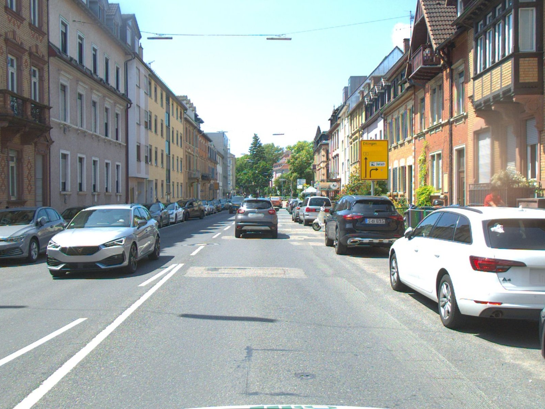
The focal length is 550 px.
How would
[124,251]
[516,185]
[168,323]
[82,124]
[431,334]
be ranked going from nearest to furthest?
[431,334] → [168,323] → [124,251] → [516,185] → [82,124]

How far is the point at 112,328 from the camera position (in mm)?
6770

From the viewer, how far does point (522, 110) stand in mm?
18364

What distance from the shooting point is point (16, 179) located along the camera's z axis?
2287 cm

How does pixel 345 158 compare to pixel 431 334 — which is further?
pixel 345 158

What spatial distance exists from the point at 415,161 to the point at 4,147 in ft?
72.5

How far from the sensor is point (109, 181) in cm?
3538

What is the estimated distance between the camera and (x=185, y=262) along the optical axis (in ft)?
45.7

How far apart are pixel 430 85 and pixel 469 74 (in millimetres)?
5546

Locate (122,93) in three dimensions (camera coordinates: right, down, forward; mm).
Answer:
(-10539, -7410, 38312)

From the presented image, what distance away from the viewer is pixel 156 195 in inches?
1986

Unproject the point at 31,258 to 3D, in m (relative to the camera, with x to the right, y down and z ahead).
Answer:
(-6.37, 1.35, 14.44)

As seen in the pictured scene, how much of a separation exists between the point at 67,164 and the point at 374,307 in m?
23.6

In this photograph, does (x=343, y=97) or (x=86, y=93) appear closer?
(x=86, y=93)

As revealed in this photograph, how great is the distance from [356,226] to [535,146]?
7532mm

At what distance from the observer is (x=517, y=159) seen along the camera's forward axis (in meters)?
18.8

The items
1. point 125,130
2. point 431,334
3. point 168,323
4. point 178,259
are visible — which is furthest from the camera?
point 125,130

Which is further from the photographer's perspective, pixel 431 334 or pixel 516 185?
pixel 516 185

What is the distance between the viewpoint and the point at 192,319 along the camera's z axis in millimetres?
7255

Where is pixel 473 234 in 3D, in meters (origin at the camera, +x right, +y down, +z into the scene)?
(2.32, 0.33, 6.39)

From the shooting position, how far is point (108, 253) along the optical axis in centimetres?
1152

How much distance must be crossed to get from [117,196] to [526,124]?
86.7 ft

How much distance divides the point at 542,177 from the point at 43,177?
20.8m
